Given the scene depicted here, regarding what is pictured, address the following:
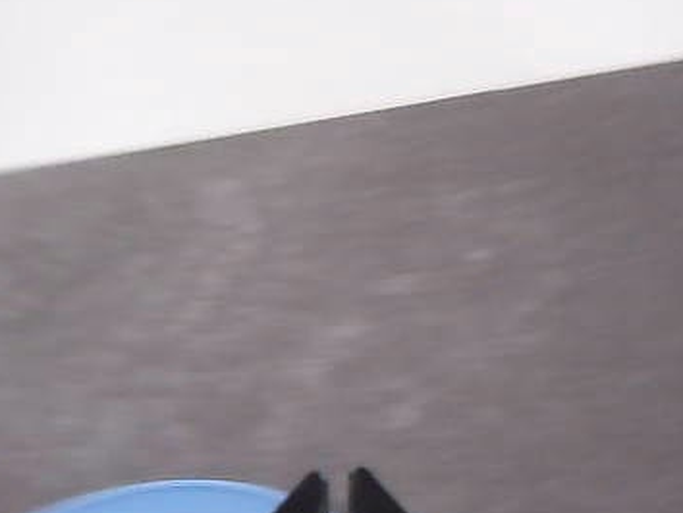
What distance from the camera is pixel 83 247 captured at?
60.2 centimetres

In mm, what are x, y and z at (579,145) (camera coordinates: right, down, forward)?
(156, -72, 574)

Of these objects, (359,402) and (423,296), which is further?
(423,296)

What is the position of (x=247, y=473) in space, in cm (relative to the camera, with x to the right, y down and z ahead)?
(-3.8, 8.8, 35.0)

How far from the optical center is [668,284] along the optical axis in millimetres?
404

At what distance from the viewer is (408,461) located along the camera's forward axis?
1.097 feet

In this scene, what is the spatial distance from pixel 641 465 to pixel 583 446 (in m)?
0.022

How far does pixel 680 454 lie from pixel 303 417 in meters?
0.152

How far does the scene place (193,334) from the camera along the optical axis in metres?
0.461

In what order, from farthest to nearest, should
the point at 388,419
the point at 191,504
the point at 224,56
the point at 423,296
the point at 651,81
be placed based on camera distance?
the point at 224,56 > the point at 651,81 > the point at 423,296 > the point at 388,419 > the point at 191,504

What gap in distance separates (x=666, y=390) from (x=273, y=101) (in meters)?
0.481

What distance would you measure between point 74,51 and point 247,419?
47.7cm

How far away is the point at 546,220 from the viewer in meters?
0.488

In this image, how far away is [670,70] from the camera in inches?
26.23

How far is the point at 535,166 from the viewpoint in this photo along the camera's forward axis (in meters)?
0.558

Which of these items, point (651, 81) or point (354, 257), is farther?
point (651, 81)

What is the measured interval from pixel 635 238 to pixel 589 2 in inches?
11.02

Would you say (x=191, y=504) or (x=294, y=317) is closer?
(x=191, y=504)

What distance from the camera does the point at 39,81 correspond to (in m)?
0.766

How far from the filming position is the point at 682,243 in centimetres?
43.4

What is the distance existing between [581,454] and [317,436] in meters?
0.107

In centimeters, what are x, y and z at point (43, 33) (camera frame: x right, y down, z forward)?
(-25.2, -18.8, 74.3)

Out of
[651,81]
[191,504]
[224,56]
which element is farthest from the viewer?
[224,56]
